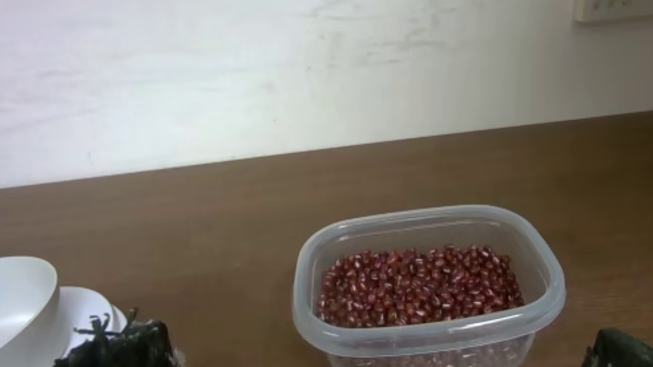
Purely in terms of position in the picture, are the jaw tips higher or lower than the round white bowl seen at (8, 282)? The jaw tips are lower in the picture.
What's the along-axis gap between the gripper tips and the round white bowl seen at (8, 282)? I'd say 16.6 centimeters.
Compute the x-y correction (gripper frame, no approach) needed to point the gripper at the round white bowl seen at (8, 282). Go 25.9 centimeters to the left and 10.9 centimeters down.
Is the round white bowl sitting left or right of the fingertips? It's left for the round white bowl.
